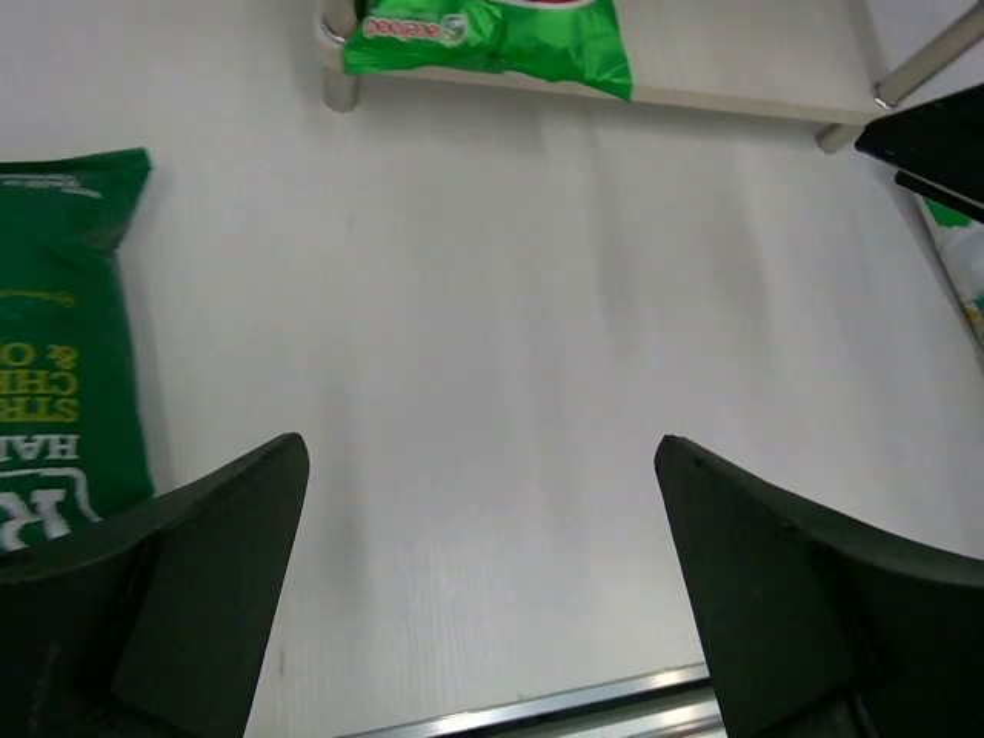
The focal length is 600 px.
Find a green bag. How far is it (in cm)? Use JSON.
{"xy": [548, 39], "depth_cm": 36.5}
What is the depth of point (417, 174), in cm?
43.9
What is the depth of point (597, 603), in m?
0.389
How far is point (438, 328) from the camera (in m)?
0.411
